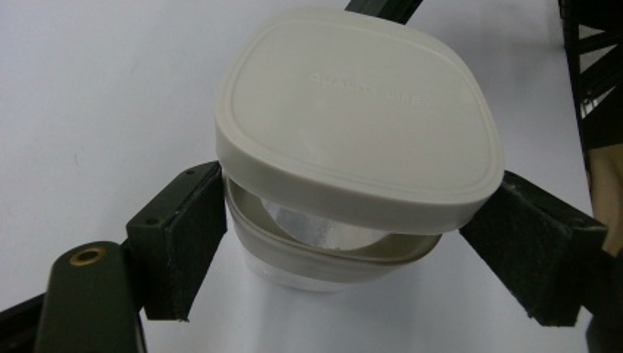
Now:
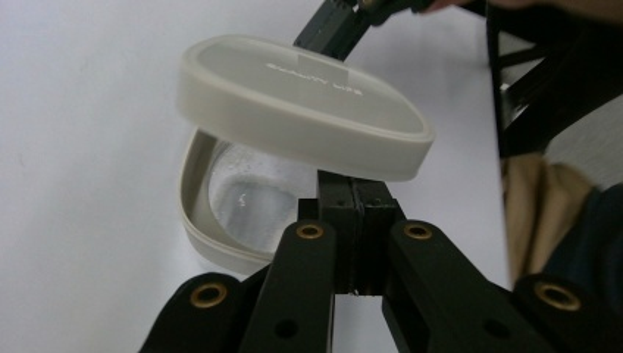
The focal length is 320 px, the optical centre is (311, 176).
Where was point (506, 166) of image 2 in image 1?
[587, 162]
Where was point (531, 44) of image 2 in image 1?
[602, 31]
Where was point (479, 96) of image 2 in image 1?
[554, 80]
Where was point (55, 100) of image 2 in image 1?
[107, 101]
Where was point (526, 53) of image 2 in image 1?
[599, 37]
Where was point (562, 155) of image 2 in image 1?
out of view
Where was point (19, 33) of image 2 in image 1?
[79, 39]
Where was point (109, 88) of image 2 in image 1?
[157, 87]
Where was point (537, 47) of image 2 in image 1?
[607, 33]
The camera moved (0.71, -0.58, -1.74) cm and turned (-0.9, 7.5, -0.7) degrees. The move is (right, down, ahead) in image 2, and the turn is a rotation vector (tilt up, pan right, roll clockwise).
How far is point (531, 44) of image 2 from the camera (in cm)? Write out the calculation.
Match in image 1: (602, 31)
Lens distortion: small
Corrected for the turn = (602, 31) rotated by (0.9, -7.5, 0.7) degrees = (536, 43)
Shift in x = 536 − 531 = 5 px, too small to triangulate
Estimated depth ≈ 123.1 cm
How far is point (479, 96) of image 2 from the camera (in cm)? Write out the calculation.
Match in image 1: (554, 80)
Lens distortion: small
Corrected for the turn = (554, 80) rotated by (0.9, -7.5, 0.7) degrees = (496, 85)
Shift in x = 496 − 479 = 17 px
Pixels from centre = 496 − 311 = 185 px
Depth = (focal length × move right − pixels from centre × move ahead) ÷ shift = (320 × 0.71 − 185 × (-1.74)) ÷ 17 = (227.2 − (-321.9)) ÷ 17 = 549.1 ÷ 17 = 32.3 cm
